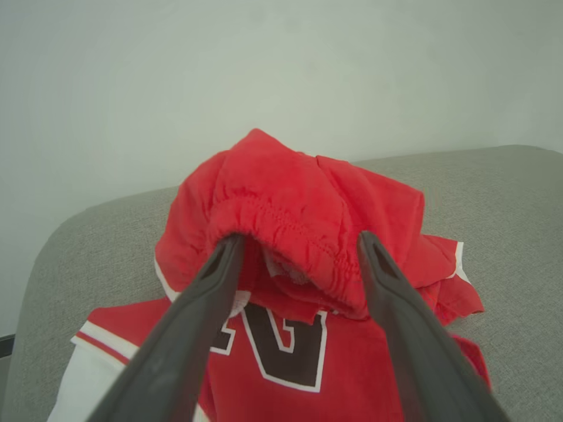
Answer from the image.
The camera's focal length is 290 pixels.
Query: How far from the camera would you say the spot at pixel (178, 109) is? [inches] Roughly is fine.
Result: Relative to the camera, the spot at pixel (178, 109) sits at a depth of 15 inches.
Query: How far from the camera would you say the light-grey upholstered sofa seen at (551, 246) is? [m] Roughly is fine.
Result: The distance between the lens and the light-grey upholstered sofa seen at (551, 246) is 0.27 metres.
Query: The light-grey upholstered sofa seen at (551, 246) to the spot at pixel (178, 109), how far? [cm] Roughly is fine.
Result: The actual distance between the light-grey upholstered sofa seen at (551, 246) and the spot at pixel (178, 109) is close to 47 centimetres.
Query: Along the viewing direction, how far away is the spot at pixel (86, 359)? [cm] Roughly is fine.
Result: The depth of the spot at pixel (86, 359) is 17 centimetres.
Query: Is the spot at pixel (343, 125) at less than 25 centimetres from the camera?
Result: no
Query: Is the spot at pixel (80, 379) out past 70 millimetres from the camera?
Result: yes
